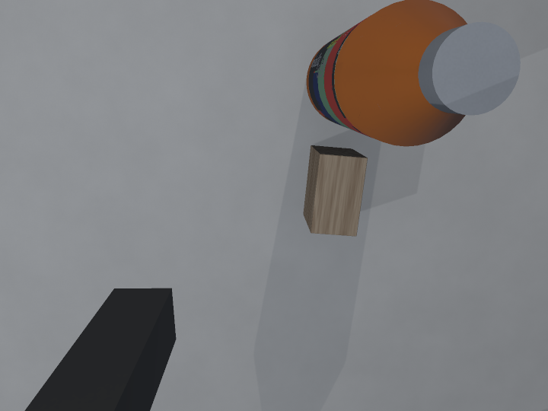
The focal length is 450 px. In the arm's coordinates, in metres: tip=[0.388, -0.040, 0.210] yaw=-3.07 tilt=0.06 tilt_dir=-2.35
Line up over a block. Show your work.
Block: pixel (334, 190)
Going straight down, the gripper lands at: (286, 157)
Error right in the image ~ 0.030 m
Error up in the image ~ -0.016 m
Image right, in the arm's axes = (cos(yaw), sin(yaw)) = (cos(-3.07), sin(-3.07)) = (-0.997, -0.072)
Image up, in the arm's axes = (-sin(yaw), cos(yaw)) = (0.072, -0.997)
Move = error right * image right + error up * image up = 0.030 * (-0.997, -0.072) + (-0.016) * (0.072, -0.997) = (-0.031, 0.014) m
New position = tip + move = (0.388, -0.040) + (-0.031, 0.014) = (0.357, -0.026) m
Length of the move = sqrt((-0.031)**2 + 0.014**2) = 0.034 m
Lined up already (within 0.02 m)? 0.034 >= 0.02, so no
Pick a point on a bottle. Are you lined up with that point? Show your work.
Bottle: pixel (396, 74)
Going straight down, the gripper lands at: (286, 157)
Error right in the image ~ 0.031 m
Error up in the image ~ 0.059 m
Image right, in the arm's axes = (cos(yaw), sin(yaw)) = (cos(-3.07), sin(-3.07)) = (-0.997, -0.072)
Image up, in the arm's axes = (-sin(yaw), cos(yaw)) = (0.072, -0.997)
Move = error right * image right + error up * image up = 0.031 * (-0.997, -0.072) + 0.059 * (0.072, -0.997) = (-0.027, -0.061) m
New position = tip + move = (0.388, -0.040) + (-0.027, -0.061) = (0.361, -0.101) m
Length of the move = sqrt((-0.027)**2 + (-0.061)**2) = 0.067 m
Lined up (within 0.02 m)? 0.067 >= 0.02, so no
